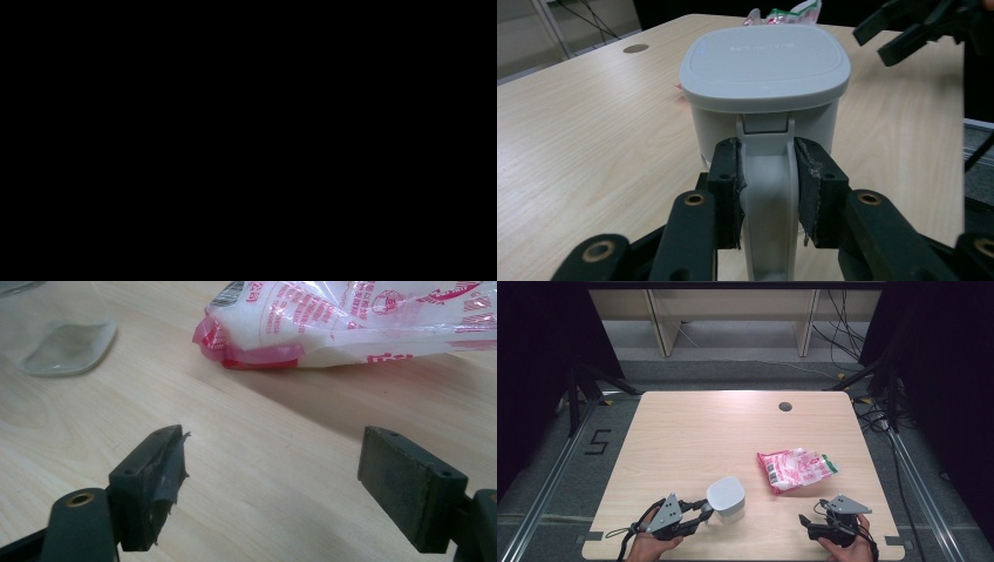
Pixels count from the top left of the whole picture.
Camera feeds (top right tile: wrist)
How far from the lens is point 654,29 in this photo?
59.3 centimetres

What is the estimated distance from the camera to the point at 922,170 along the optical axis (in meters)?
0.210

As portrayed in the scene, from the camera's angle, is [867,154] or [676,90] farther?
[676,90]

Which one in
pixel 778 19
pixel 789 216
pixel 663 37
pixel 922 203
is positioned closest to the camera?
pixel 789 216

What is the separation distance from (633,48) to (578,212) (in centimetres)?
39.1

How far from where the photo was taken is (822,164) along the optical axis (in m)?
0.081

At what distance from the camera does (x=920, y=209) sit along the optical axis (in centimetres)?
18.2

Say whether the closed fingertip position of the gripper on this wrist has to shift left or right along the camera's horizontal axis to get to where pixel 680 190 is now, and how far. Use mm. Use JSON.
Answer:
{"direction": "left", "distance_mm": 63}

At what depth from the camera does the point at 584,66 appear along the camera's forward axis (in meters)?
0.442

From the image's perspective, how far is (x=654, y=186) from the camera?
214 mm

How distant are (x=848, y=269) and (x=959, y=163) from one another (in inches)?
8.30

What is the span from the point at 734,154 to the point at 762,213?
0.082ft

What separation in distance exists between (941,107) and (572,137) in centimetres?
40.7

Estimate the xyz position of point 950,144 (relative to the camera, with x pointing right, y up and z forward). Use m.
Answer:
(0.188, -0.004, 0.232)

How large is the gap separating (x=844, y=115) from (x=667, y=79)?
254mm

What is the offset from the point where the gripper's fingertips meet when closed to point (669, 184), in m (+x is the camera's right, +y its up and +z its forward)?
(-0.073, -0.030, 0.101)

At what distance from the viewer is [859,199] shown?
2.71 inches

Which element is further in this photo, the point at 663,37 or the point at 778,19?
the point at 663,37

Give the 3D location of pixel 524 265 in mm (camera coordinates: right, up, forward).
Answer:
(-146, -82, 167)

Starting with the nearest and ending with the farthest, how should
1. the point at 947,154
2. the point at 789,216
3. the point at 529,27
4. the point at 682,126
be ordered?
1. the point at 789,216
2. the point at 947,154
3. the point at 682,126
4. the point at 529,27

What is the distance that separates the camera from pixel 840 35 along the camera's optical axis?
0.482 metres

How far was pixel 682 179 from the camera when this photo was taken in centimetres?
21.8

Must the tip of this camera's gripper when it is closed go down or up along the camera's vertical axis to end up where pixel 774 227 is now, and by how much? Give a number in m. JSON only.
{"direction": "down", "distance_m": 0.025}

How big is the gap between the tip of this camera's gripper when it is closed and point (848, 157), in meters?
0.141

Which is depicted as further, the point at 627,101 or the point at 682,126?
the point at 627,101

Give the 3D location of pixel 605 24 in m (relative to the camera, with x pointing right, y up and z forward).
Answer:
(-0.886, 0.731, 1.596)
